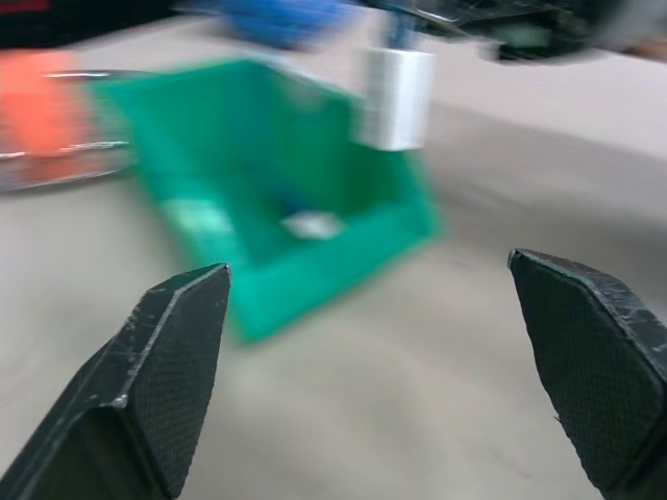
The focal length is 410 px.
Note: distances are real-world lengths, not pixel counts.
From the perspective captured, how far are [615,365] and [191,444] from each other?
71 mm

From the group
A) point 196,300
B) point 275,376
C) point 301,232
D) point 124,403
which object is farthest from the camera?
point 301,232

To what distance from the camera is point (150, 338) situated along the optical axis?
0.207 feet

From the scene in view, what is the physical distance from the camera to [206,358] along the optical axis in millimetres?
81

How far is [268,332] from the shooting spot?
0.18 m

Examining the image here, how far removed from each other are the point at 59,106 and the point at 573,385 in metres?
0.34

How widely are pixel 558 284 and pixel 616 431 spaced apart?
0.03 metres

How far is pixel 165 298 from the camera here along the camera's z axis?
71 mm

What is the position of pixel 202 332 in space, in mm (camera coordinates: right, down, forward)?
(-26, 16, 81)

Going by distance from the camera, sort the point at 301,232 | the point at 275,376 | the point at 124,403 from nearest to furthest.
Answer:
the point at 124,403 → the point at 275,376 → the point at 301,232

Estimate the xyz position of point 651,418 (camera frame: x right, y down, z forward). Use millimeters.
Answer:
(45, 23, 57)

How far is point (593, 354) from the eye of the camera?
6.9 cm

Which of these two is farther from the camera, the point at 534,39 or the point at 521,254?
the point at 534,39

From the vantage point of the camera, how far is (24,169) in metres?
0.28

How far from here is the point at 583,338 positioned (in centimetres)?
7.1

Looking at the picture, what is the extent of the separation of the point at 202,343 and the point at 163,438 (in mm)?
20

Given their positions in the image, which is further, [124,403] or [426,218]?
[426,218]

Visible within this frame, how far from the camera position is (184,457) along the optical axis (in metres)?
0.07

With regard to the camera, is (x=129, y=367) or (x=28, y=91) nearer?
(x=129, y=367)

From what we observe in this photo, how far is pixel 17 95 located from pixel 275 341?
271 mm

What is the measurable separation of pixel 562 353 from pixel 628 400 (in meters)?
0.02

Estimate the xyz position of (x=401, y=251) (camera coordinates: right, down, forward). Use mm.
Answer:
(36, 0, 217)

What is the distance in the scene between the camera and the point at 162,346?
0.07 metres
